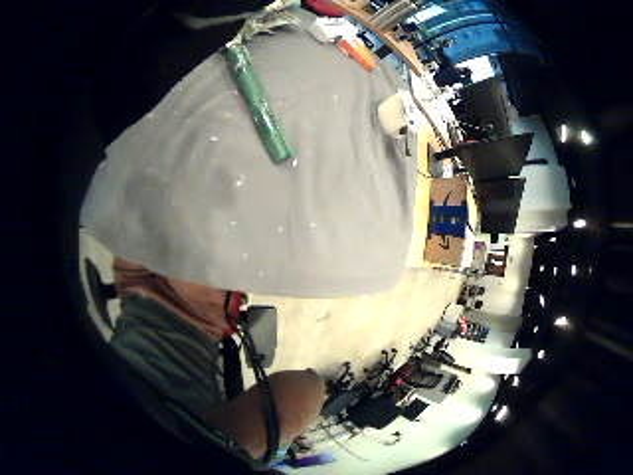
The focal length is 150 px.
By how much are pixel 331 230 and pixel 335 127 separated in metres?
0.201

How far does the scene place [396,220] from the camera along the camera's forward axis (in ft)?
1.235

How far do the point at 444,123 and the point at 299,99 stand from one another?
4.055 feet

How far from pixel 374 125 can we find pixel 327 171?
0.683ft

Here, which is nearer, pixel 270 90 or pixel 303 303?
pixel 270 90

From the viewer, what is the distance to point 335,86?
0.275 meters

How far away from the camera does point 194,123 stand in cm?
14.9

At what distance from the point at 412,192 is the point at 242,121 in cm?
47.0

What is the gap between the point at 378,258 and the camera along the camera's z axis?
342 mm

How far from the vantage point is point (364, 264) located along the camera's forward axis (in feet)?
1.042

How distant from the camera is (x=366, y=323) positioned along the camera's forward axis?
1210 millimetres

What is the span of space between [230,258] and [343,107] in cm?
35.3

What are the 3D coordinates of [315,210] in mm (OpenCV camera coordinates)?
(-7, -9, 252)

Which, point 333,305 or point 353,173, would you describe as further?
point 333,305

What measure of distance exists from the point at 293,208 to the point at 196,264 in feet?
0.516

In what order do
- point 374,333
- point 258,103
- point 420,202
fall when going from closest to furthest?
point 258,103, point 420,202, point 374,333

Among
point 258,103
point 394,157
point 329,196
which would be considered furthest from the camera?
point 394,157

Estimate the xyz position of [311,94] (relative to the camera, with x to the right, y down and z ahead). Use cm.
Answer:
(-1.6, -23.8, 24.6)

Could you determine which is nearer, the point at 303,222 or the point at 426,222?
the point at 303,222

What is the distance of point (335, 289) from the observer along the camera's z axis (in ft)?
0.907

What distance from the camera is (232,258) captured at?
184mm

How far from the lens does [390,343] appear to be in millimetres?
1433

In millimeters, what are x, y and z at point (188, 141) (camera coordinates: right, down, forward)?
(-173, -99, 148)
